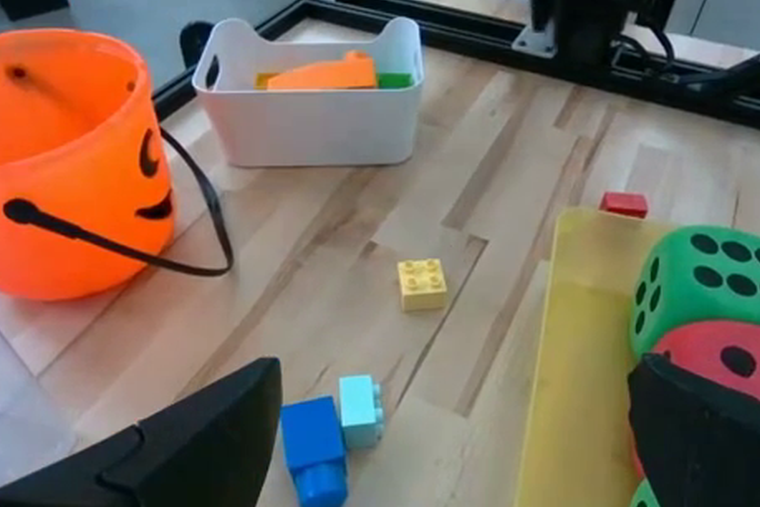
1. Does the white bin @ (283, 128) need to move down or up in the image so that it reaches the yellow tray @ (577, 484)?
down
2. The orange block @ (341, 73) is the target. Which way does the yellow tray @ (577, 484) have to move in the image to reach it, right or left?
left
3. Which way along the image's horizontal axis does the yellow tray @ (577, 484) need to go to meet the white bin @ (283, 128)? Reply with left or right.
left
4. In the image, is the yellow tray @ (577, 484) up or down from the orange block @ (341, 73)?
down
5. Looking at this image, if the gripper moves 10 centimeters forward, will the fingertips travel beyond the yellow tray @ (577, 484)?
nope
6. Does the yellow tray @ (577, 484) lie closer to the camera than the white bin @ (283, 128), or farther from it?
closer
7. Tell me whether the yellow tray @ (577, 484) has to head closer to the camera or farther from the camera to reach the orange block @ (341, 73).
farther
